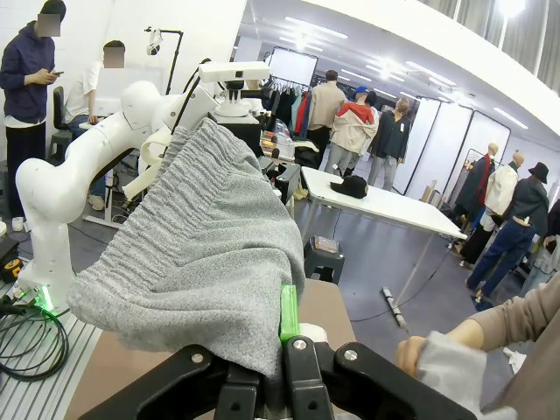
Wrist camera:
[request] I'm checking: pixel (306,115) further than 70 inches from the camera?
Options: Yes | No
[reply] Yes
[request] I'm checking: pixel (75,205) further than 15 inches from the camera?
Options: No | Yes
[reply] Yes
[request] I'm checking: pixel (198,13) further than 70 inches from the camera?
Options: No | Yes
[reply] Yes
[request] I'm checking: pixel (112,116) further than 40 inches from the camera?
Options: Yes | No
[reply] No
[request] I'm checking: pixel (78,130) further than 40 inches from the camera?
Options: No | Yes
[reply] Yes
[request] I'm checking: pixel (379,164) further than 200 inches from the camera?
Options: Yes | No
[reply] No
